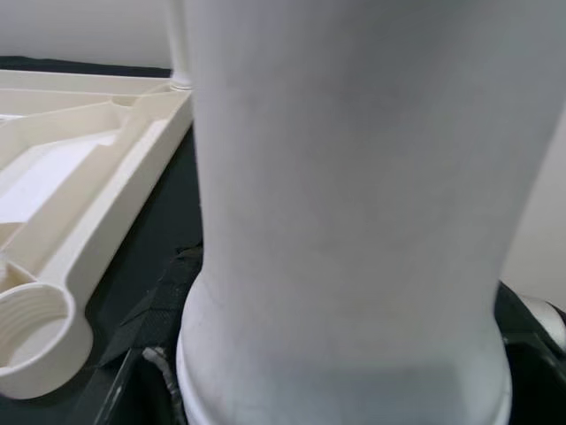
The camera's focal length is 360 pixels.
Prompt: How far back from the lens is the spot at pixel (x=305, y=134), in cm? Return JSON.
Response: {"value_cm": 4.7}

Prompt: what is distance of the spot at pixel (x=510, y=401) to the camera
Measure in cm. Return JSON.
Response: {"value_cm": 6.4}

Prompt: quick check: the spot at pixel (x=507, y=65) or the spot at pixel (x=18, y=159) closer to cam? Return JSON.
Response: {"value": "spot at pixel (x=507, y=65)"}

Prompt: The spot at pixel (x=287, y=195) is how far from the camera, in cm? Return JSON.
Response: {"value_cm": 5.2}

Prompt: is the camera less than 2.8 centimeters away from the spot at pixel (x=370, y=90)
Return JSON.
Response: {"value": false}

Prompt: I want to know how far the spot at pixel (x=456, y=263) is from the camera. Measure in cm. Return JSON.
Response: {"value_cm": 5.6}

